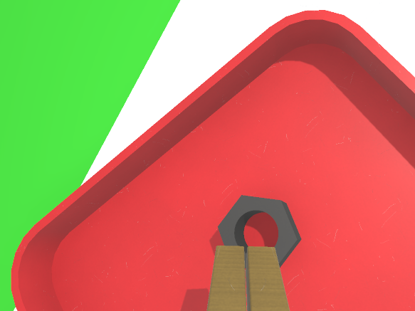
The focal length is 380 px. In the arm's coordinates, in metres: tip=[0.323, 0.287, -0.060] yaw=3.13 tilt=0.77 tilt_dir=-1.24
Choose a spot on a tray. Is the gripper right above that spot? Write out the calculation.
Tray: at (272, 139)
Where the gripper would land if lowered vertically: (265, 255)
Offset right in the picture ~ 0.000 m
Offset up in the picture ~ 0.056 m
Picture right, in the arm's axes = (cos(yaw), sin(yaw)) = (cos(3.13), sin(3.13)) = (-1.000, 0.012)
Picture up, in the arm's axes = (-sin(yaw), cos(yaw)) = (-0.012, -1.000)
Move = offset right * picture right + offset up * picture up = 0.000 * (-1.000, 0.012) + 0.056 * (-0.012, -1.000) = (-0.001, -0.056) m
New position = tip + move = (0.323, 0.287) + (-0.001, -0.056) = (0.322, 0.231) m
Distance to move = sqrt((-0.001)**2 + (-0.056)**2) = 0.056 m
Lined up (within 0.02 m)? 0.056 >= 0.02, so no
